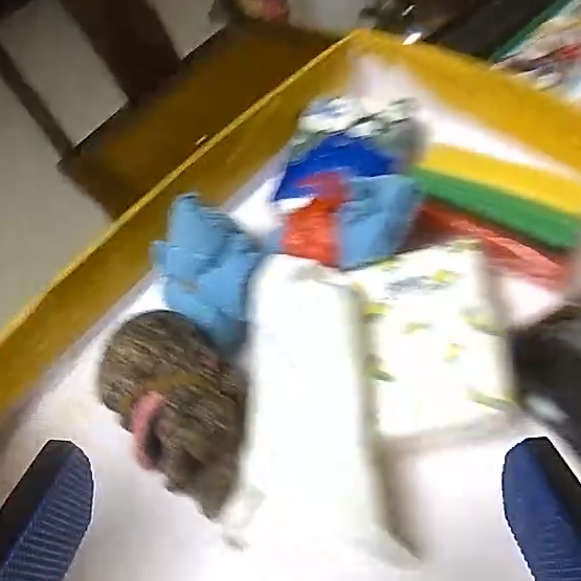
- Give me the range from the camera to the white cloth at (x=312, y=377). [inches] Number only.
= 8.7
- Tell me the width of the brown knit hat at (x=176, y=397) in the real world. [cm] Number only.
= 4.8
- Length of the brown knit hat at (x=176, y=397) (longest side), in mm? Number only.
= 68
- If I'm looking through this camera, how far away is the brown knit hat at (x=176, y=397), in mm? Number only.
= 231
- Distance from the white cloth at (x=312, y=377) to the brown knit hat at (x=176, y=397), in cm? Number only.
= 5.0
